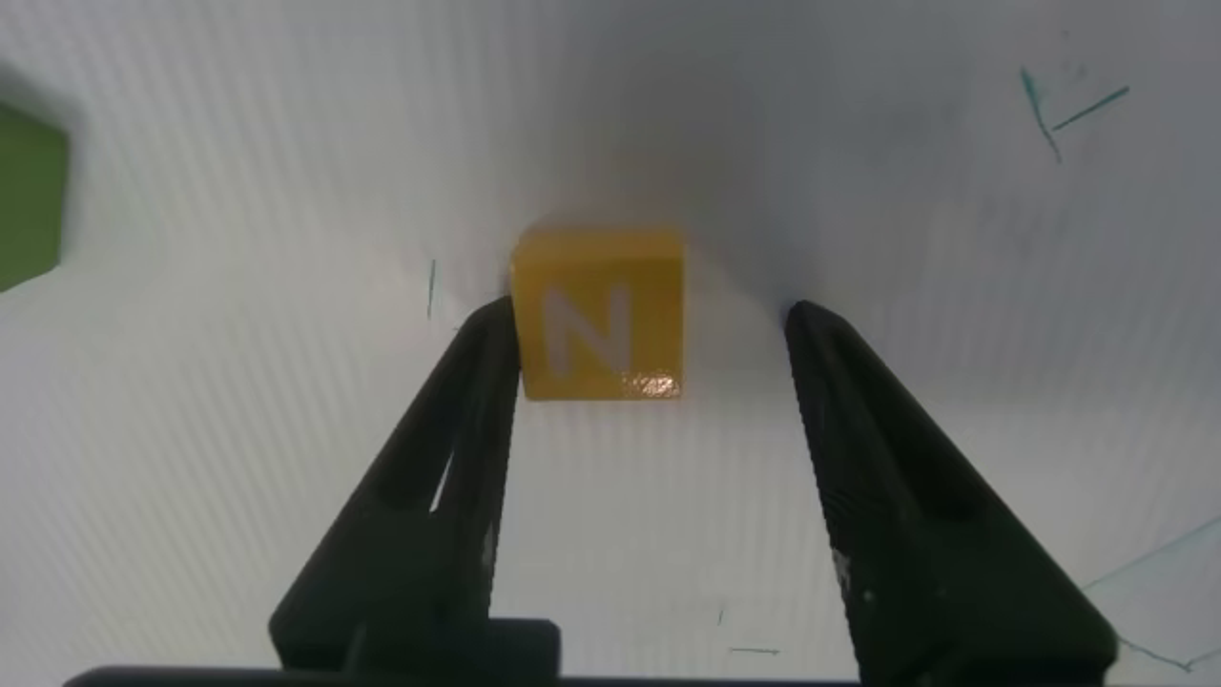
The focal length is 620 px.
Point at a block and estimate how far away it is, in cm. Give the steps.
Location: (596, 277)
Opposite edges: (598, 229), (598, 397)
Size in pixels = 397 - 229 = 168 px
Physical size: about 3.4 cm
Depth = focal length * physical size / size in pixels = 620 * 3.4 / 168 = 12.5 cm
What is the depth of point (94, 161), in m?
0.114
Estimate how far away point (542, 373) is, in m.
0.126
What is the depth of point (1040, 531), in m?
0.147
